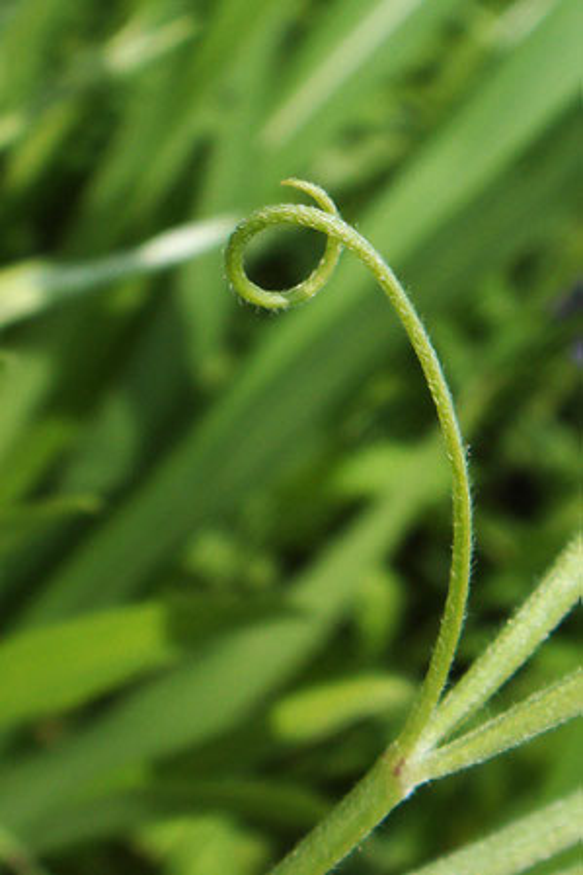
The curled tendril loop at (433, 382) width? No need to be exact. about 1 cm
